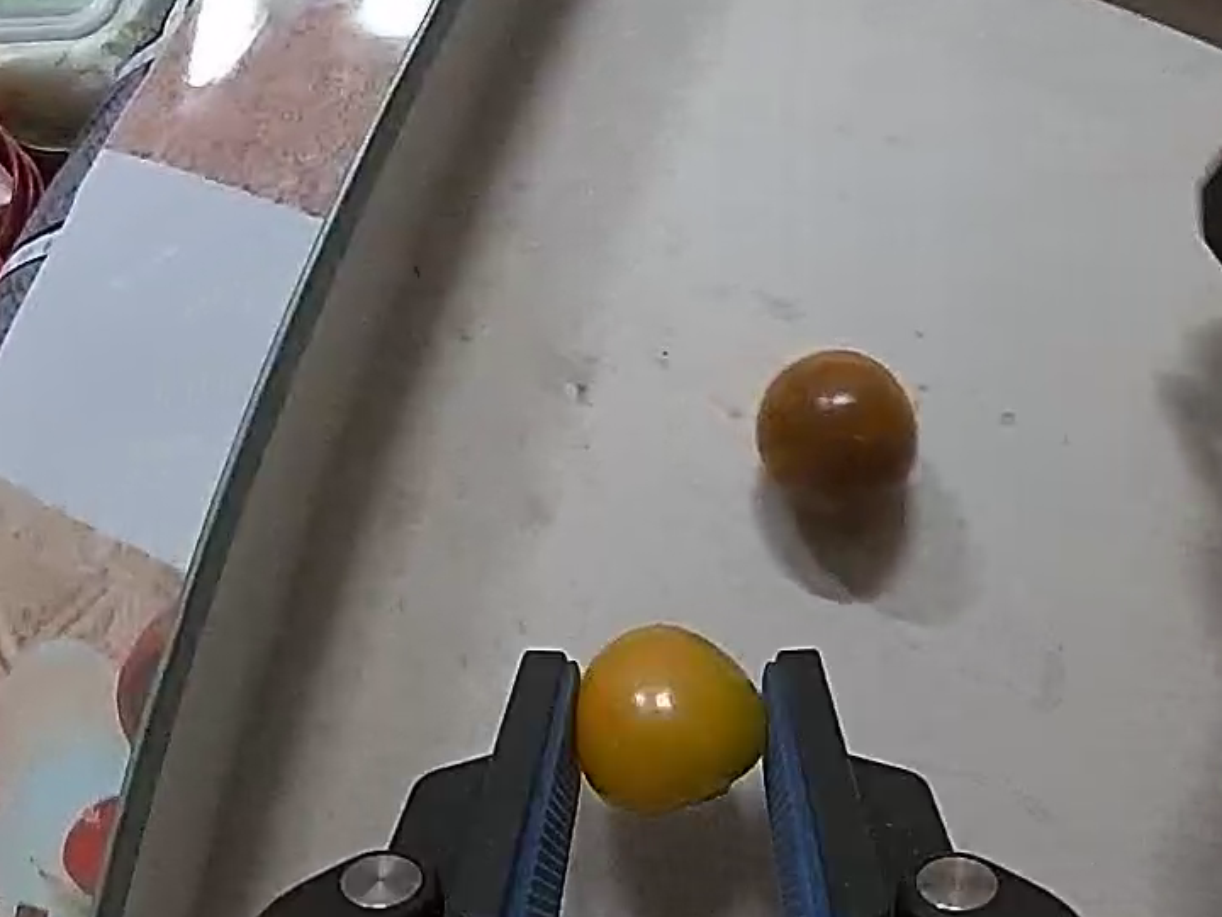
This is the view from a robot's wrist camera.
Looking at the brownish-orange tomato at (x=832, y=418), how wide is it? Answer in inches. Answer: I'd put it at 0.9 in.
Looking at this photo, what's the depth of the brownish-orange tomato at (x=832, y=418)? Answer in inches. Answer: Depth: 5.4 in.
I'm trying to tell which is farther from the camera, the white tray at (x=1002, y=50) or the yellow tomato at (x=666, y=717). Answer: The white tray is more distant.
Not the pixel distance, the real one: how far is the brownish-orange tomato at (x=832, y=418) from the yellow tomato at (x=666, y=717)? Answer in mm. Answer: I get 49 mm.
